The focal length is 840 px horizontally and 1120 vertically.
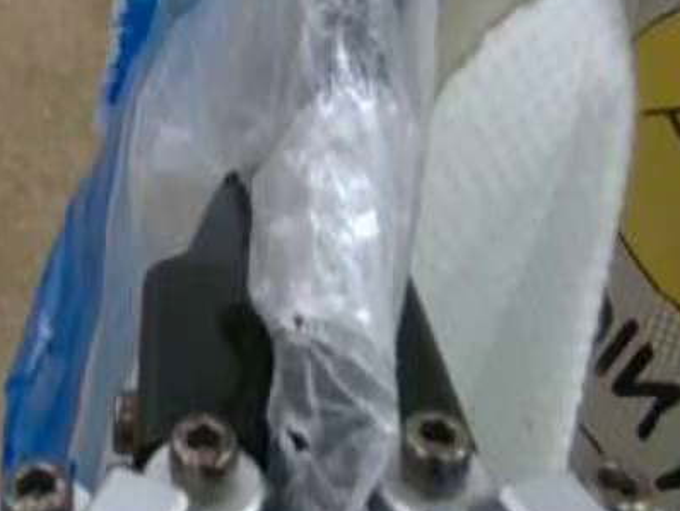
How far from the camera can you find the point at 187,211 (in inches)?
5.78

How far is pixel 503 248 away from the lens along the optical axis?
0.16m

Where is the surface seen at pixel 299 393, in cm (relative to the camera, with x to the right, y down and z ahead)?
(-0.5, 1.2, 10.0)

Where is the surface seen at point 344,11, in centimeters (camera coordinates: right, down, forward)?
(0.0, -2.5, 11.6)

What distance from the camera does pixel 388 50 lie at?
0.12 meters

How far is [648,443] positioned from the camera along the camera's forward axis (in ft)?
0.87

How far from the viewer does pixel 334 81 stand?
0.11m

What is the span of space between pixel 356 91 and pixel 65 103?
41.4 cm

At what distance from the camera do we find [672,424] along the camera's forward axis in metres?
0.26

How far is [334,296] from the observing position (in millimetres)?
102

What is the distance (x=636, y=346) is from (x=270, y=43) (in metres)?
0.17

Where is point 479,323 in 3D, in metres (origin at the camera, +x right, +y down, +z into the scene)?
(0.024, 0.009, 0.159)

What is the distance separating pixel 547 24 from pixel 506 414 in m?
0.06

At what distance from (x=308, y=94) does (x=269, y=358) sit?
0.088ft

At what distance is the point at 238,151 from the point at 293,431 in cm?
4.6

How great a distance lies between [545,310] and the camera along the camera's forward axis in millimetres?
160

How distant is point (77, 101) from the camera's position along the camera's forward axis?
490mm
